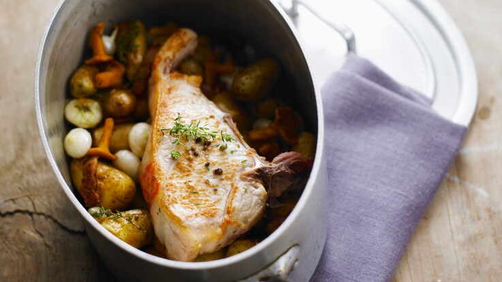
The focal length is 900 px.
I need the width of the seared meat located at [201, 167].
It's about 13.9 centimetres across.

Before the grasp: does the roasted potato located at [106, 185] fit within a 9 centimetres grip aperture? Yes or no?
Yes.

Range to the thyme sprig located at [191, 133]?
80.9 centimetres, roughly.

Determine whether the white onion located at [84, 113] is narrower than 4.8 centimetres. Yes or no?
Yes.

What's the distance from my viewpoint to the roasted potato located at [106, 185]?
The depth is 82.2 centimetres.

